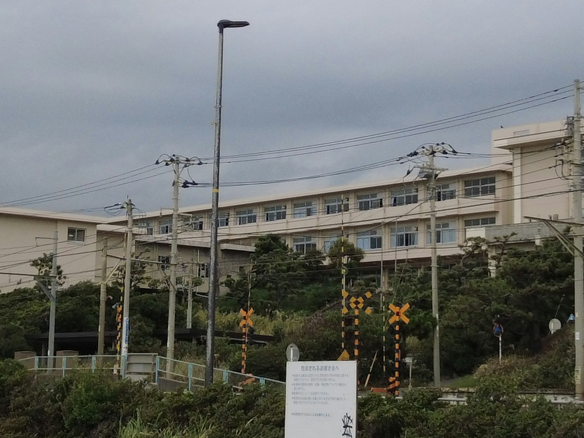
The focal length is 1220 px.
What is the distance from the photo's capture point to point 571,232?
40.6 m

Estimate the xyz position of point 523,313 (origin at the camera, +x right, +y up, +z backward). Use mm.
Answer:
(9538, -3887, -50552)

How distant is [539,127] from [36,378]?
55918 mm

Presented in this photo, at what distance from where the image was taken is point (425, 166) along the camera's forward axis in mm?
55095

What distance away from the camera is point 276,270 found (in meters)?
77.0

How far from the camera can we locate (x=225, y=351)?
58.3 meters

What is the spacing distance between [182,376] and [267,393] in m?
21.4

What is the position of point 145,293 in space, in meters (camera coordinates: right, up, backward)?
(-9.15, -4.62, -75.87)

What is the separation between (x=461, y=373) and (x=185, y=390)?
30810 millimetres

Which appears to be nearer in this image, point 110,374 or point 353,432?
point 353,432

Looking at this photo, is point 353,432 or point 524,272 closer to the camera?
point 353,432

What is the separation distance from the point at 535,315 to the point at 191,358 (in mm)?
15441

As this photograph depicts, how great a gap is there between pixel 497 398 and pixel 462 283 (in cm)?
4358

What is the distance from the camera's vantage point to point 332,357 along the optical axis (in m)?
56.0

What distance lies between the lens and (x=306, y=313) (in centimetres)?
7253

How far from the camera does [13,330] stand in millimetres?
65569

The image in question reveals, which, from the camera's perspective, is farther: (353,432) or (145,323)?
(145,323)

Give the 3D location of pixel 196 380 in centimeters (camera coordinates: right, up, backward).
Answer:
(-340, -573, -4352)

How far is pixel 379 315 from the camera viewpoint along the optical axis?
59.4 m

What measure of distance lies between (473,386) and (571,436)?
5198 mm

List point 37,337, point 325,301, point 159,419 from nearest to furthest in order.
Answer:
point 159,419 < point 37,337 < point 325,301

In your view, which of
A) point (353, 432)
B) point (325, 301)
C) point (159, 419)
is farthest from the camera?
point (325, 301)

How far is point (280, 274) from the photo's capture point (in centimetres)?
7660
